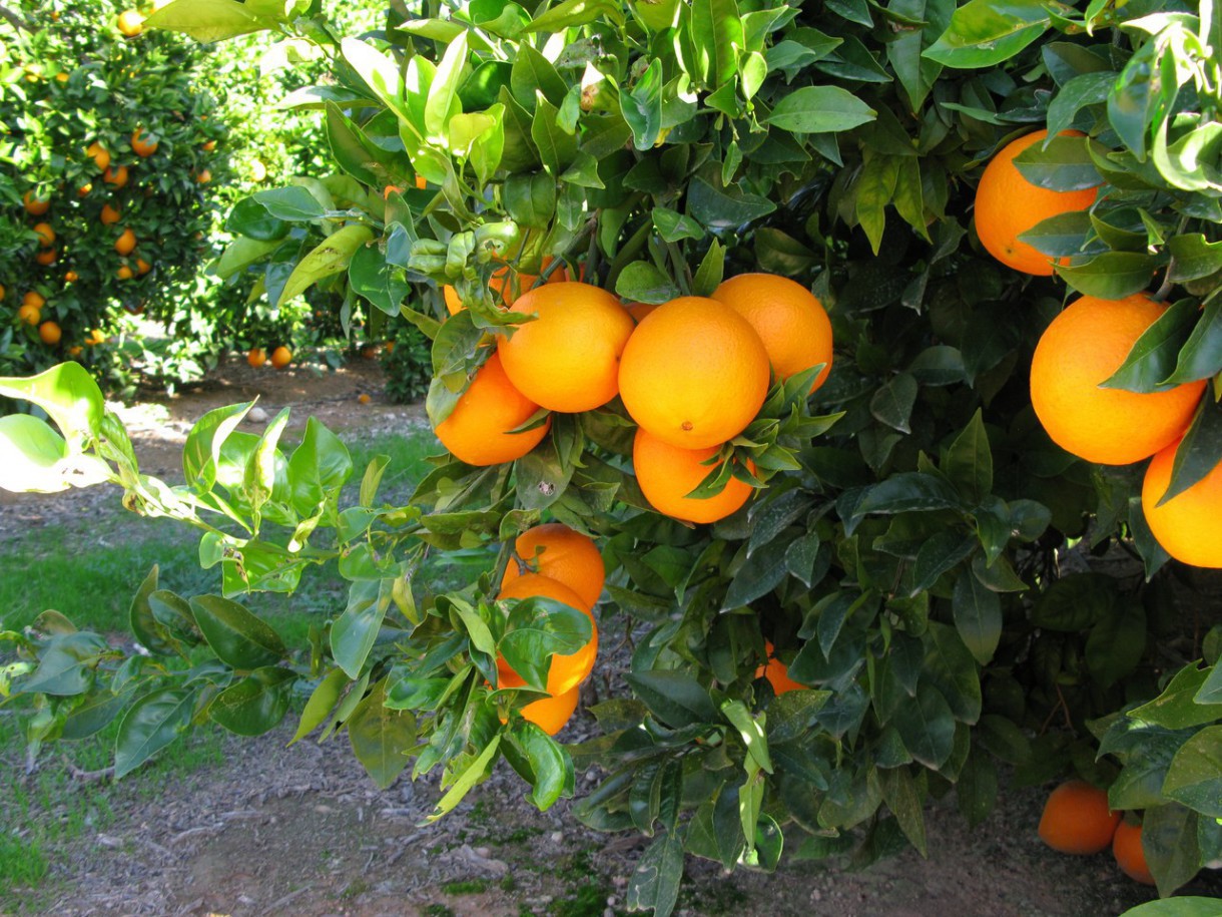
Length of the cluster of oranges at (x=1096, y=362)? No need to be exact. 228 mm
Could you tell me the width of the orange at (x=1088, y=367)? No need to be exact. 84 mm
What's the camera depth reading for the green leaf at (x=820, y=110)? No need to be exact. 822 mm
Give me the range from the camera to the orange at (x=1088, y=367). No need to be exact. 770 mm
